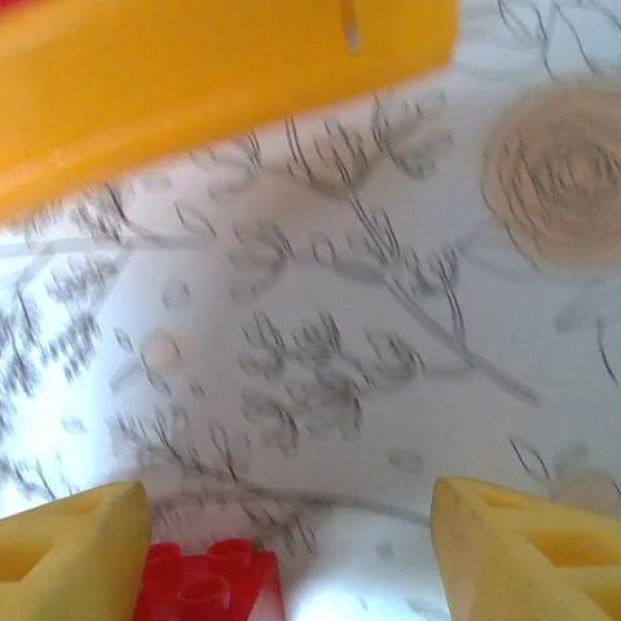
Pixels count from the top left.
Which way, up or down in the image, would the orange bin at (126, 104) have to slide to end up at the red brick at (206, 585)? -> Down
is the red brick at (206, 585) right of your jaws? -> No
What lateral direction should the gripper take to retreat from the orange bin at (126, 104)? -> Right
